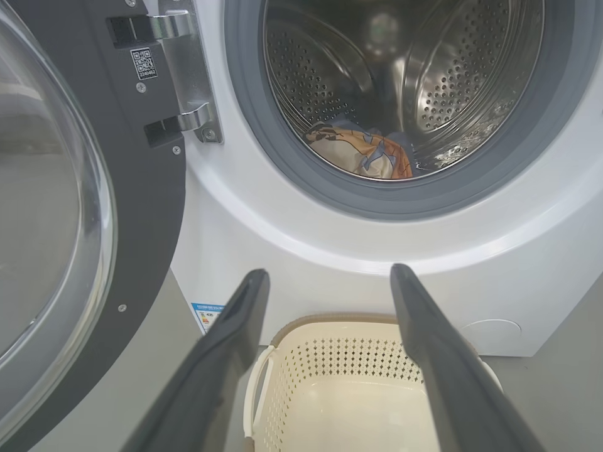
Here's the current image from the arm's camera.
Q1. Give me the direct distance from point <485, 146> to point <227, 272>. [mm] Answer in JSON.
A1. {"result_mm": 371}

Q2. Check whether point <87, 109> lies at a greater depth than the metal hinge seen at <187, 69>. Answer in JSON.
A2. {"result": false}

Q3. From where the camera stands, is the QR code sticker or point <510, 299> closer? Answer in JSON.
A3. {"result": "QR code sticker"}

Q4. What is the distance between the camera and the steel drum seen at <439, 75> (mm)? Answer in JSON.
A4. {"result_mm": 574}

Q5. Estimate how far from the lens point <278, 157> is. [mm] Answer in JSON.
A5. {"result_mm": 333}

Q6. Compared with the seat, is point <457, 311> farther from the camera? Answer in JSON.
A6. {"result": null}

